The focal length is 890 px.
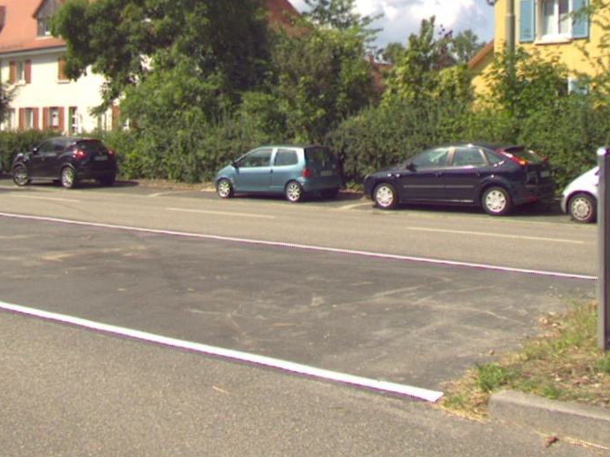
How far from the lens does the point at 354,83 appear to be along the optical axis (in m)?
24.0

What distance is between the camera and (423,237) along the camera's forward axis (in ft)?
45.0

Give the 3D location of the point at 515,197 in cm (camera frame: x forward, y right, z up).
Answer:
(1849, 428, 66)

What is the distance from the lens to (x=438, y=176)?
19267mm

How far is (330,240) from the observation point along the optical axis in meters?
13.2

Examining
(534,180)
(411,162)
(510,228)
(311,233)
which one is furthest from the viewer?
(411,162)

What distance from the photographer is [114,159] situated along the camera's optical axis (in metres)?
29.3

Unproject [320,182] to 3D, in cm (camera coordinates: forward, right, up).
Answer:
(2211, 38, 114)

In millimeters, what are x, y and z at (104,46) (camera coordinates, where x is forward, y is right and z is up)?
(29923, -6965, 6129)

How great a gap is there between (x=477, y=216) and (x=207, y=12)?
10.5m

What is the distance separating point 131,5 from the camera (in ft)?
99.0

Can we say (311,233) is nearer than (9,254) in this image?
No

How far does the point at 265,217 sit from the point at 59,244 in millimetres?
6597

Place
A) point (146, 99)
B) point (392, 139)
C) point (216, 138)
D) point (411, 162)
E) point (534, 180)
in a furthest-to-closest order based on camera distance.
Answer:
point (146, 99), point (216, 138), point (392, 139), point (411, 162), point (534, 180)

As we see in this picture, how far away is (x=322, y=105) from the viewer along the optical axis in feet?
79.2

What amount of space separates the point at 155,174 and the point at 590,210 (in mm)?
15036

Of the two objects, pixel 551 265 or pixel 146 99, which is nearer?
pixel 551 265

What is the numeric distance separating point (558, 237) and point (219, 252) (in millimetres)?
6119

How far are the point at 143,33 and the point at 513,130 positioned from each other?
14507 millimetres

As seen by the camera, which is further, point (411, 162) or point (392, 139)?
point (392, 139)

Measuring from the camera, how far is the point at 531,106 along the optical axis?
20846 millimetres

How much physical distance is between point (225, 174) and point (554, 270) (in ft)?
46.5

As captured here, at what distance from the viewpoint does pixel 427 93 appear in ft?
74.2
